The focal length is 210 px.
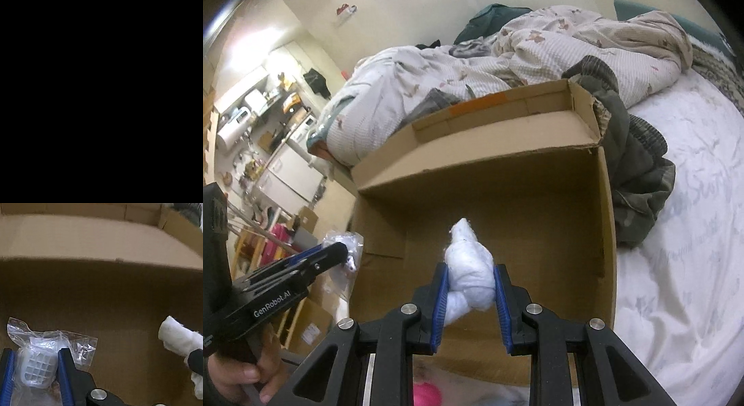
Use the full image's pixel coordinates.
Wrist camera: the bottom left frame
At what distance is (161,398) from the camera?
291 mm

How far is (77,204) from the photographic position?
12.48 inches

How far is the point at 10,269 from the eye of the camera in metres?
0.178

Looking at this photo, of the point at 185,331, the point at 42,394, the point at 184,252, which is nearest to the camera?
the point at 42,394

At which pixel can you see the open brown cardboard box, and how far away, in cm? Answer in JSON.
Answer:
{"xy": [99, 284], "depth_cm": 25.6}

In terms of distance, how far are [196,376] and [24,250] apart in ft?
0.618

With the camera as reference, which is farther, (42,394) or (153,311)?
(153,311)

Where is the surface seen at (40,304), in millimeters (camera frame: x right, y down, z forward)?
(-77, 0, 263)

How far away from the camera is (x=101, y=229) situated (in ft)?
0.898

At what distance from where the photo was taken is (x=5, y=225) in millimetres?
234

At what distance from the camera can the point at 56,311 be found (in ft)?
0.882

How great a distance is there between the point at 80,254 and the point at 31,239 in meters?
0.058

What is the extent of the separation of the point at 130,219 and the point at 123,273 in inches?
7.09

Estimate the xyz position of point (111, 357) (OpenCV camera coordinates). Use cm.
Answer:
(1.5, 7.1, 28.0)

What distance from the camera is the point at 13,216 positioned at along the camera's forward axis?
0.901 feet

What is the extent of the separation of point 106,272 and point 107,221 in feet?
0.485

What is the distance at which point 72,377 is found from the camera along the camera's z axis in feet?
0.302

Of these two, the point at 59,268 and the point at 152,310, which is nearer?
the point at 59,268
